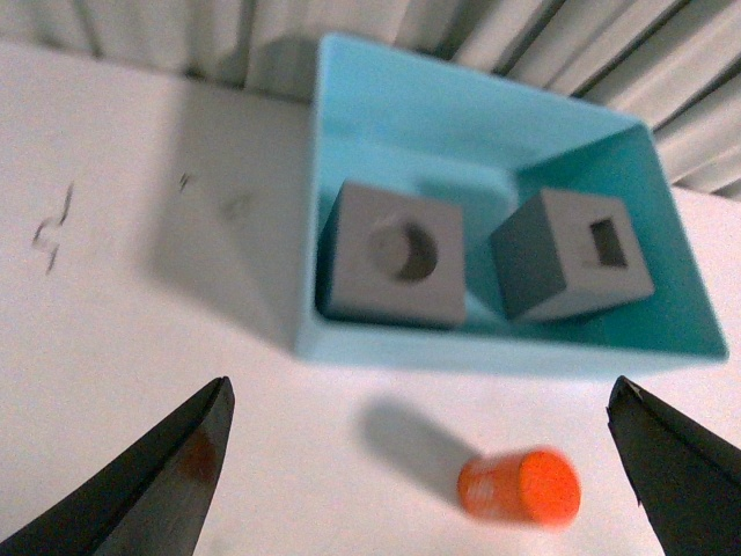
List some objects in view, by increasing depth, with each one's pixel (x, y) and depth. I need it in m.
1. orange cylinder: [541, 487], 0.265 m
2. gray block: [386, 256], 0.311 m
3. gray block: [563, 254], 0.351 m

